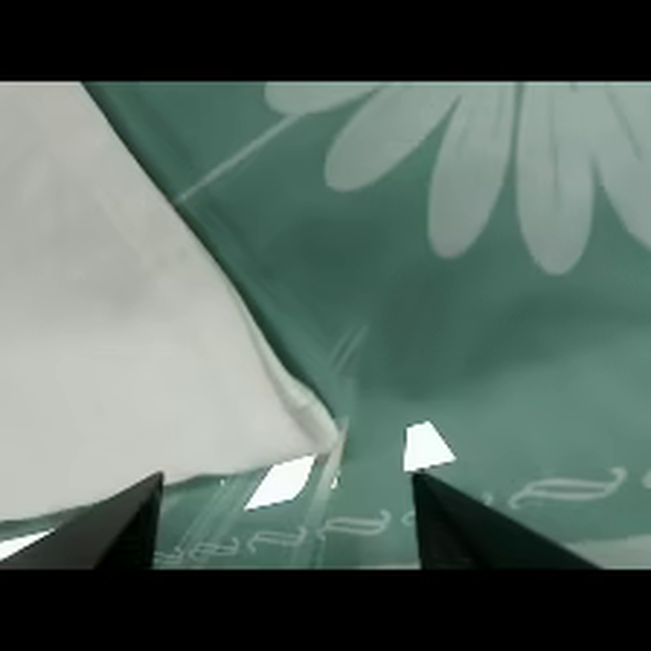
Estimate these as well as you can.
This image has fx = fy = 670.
(1) distance from camera to the point at (117, 547) (cm)? Tell me briefly.
Solution: Somewhere near 15.4cm.
(2) Guess how far the point at (434, 536) is from the lens. In cm, please. Tell me briefly.
Solution: That's 17.6cm.
(3) Looking at this photo, what's the depth of the point at (68, 530) (cm)? Tell me briefly.
Solution: Maybe 14.9cm.
